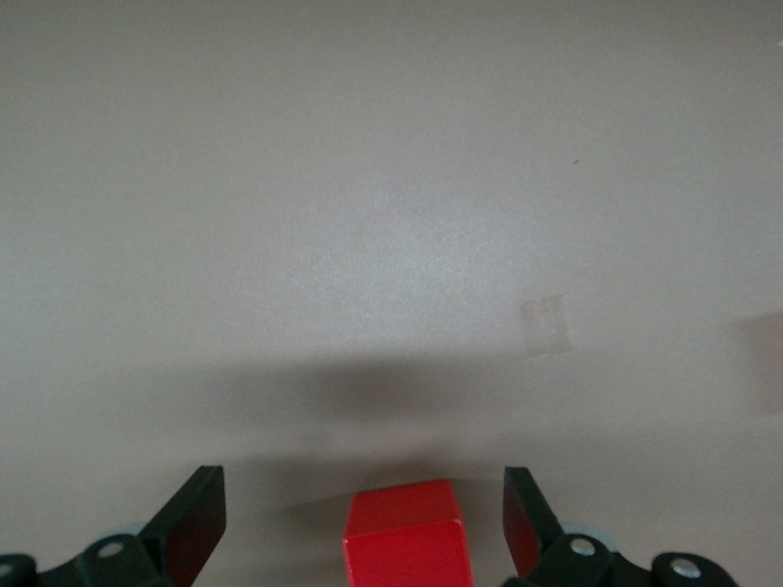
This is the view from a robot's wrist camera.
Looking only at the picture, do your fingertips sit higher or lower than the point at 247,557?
higher

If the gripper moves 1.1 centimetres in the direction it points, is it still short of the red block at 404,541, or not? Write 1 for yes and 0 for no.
1

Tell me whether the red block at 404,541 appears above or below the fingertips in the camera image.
below

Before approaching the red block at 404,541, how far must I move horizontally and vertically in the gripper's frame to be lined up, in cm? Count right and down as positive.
(+1.4, +4.0)

